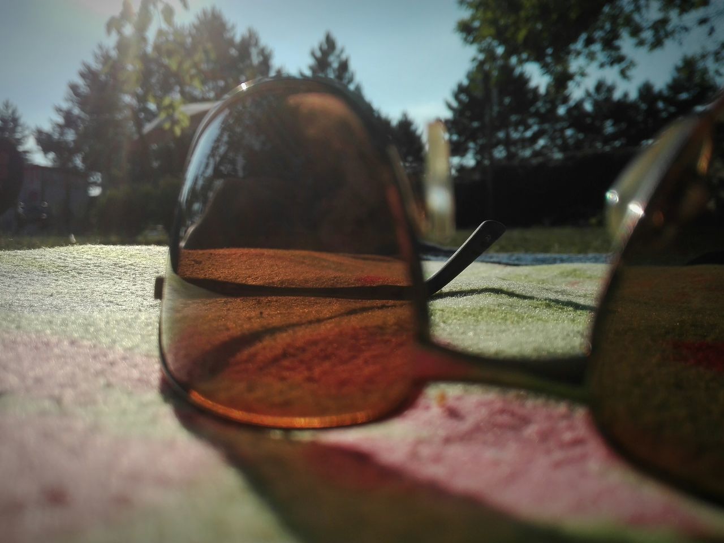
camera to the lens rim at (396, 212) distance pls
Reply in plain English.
The z-distance from the camera to the lens rim at (396, 212) is 3.5 inches.

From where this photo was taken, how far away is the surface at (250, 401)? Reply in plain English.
In this image, the depth of the surface at (250, 401) is roughly 3.5 inches.

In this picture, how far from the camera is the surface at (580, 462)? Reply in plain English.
The distance between the lens and the surface at (580, 462) is 3.1 inches.

